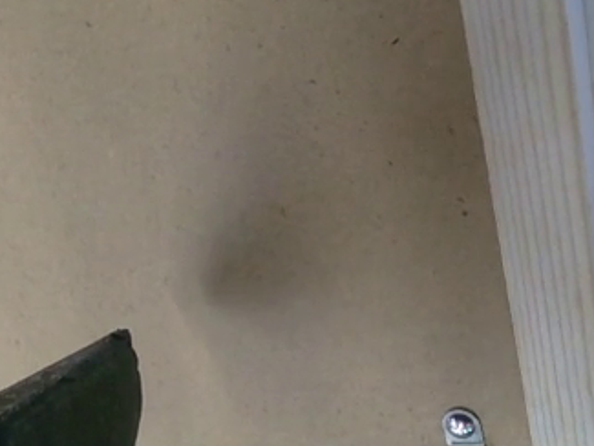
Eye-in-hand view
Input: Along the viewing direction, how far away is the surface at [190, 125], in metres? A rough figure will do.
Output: 0.16 m
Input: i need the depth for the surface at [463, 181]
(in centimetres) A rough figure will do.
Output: 14 cm
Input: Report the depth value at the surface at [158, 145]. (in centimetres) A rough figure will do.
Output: 16 cm
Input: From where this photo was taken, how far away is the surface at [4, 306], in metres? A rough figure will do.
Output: 0.20 m
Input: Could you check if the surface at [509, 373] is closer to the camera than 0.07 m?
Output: no
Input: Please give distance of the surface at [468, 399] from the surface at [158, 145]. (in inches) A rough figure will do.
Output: 3 in
